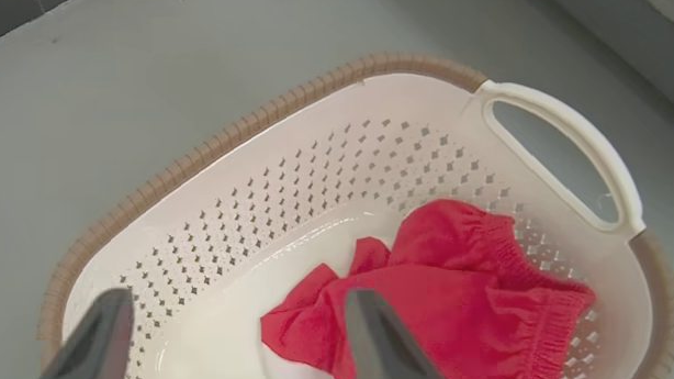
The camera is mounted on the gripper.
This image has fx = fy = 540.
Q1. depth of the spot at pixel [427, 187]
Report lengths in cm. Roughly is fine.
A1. 39 cm.

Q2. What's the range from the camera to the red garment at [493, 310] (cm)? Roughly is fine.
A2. 31 cm.

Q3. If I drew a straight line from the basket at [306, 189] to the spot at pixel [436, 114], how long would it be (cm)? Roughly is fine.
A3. 10 cm.

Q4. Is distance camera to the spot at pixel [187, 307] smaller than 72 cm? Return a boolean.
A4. True

